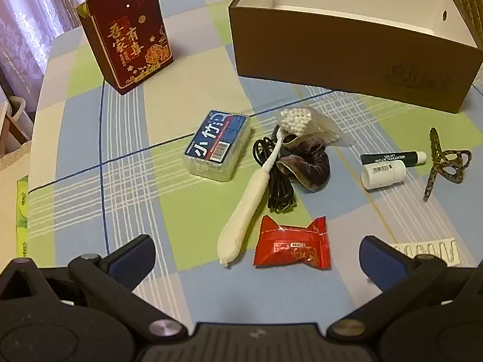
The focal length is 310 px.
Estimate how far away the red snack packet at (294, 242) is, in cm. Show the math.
Actual size ≈ 6.8 cm
Opposite edges: (258, 241), (329, 243)
Size in pixels = √((329 − 258)² + (243 − 241)²) = 71 px
Distance = focal length × actual size ÷ size in pixels = 310 × 6.8 ÷ 71 = 29.7 cm
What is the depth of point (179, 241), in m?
0.313
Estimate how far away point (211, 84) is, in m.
0.453
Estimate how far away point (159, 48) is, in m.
0.449
